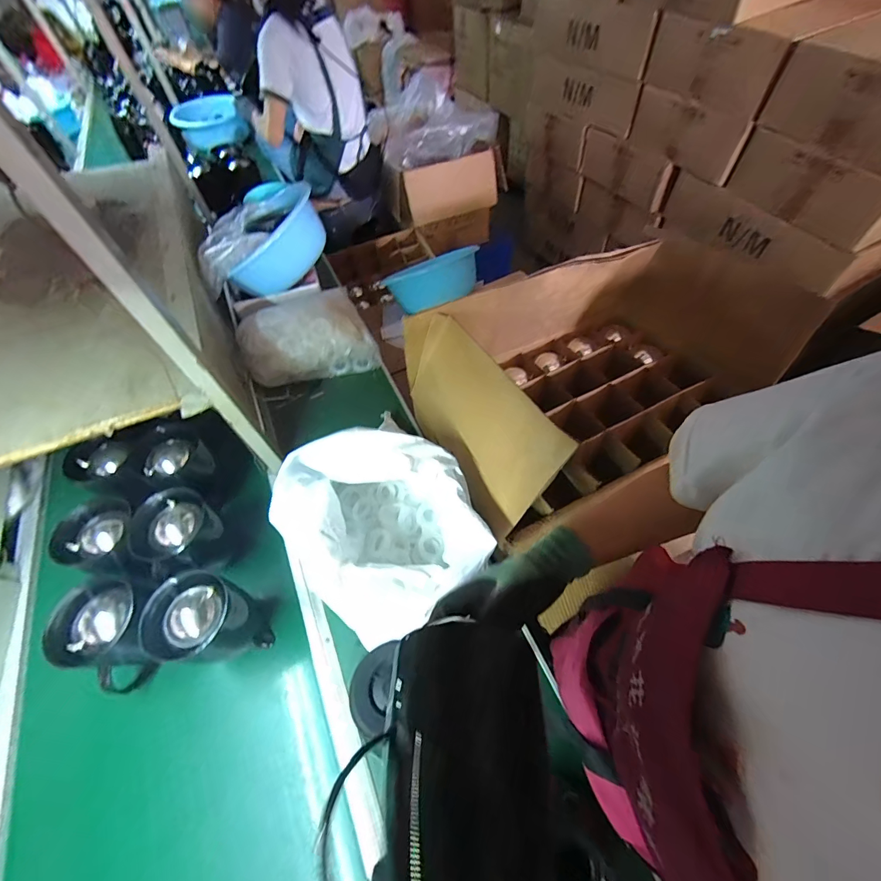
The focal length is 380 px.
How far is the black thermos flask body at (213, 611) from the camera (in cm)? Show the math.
Edges: (139, 617), (273, 612)
Physical size: about 23.2 cm
Size in pixels = sqrt((273 - 139)^2 + (617 - 612)^2) = 134 px
Distance = focal length * physical size / size in pixels = 380 * 23.2 / 134 = 65.8 cm
